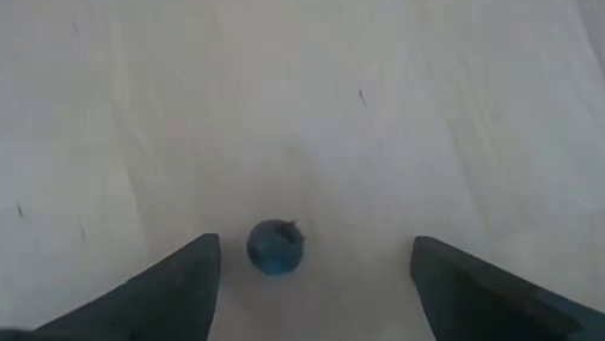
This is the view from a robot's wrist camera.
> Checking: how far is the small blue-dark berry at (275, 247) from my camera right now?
10.1 centimetres
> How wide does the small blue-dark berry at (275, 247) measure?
1.5 centimetres
